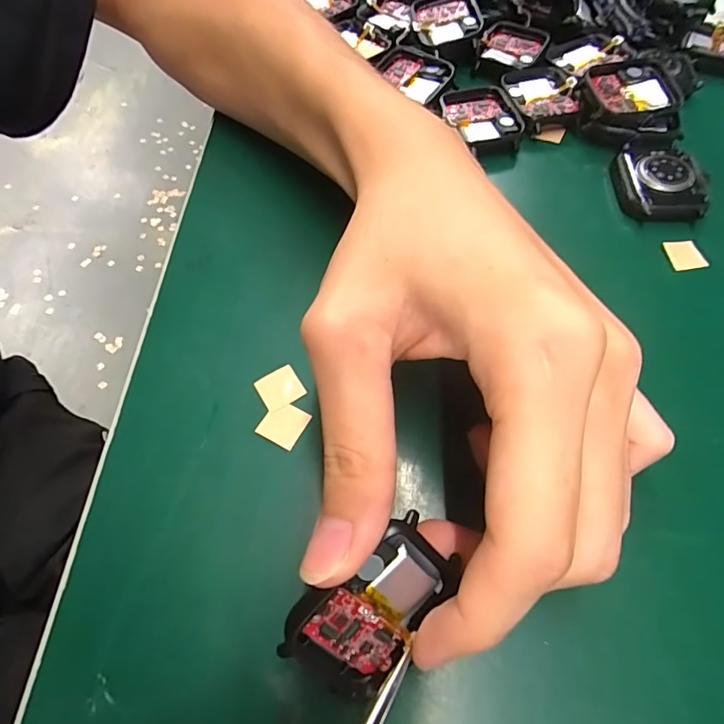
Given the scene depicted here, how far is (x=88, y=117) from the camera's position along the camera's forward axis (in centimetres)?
137.9

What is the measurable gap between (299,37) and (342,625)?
0.689ft

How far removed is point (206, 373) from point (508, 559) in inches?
4.98

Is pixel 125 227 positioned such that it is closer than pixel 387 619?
No

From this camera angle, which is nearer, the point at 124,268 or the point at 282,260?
the point at 282,260

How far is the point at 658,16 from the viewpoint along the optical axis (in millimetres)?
274

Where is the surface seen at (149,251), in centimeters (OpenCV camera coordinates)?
(-54.8, -28.3, 117.3)

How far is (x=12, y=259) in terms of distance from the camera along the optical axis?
1159mm

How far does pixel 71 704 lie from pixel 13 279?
1.284 metres

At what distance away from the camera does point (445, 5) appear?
10.40 inches

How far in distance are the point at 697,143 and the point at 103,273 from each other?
1240 millimetres

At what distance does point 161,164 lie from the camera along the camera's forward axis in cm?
134.2

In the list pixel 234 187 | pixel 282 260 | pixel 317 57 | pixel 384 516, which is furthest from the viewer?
pixel 234 187

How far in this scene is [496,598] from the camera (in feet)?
0.339

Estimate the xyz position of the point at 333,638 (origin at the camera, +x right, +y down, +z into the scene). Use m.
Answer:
(-0.007, 0.072, 0.119)

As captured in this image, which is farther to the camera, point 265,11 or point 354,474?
point 265,11

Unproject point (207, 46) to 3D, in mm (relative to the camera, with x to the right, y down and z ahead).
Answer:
(-74, -151, 217)

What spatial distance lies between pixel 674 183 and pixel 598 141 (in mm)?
46

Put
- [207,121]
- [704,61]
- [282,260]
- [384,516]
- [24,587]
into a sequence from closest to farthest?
1. [384,516]
2. [282,260]
3. [704,61]
4. [24,587]
5. [207,121]

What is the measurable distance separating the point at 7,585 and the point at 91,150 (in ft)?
4.687

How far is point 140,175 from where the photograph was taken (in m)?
1.316

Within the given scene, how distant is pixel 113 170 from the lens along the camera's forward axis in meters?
1.315

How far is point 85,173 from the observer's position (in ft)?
4.281
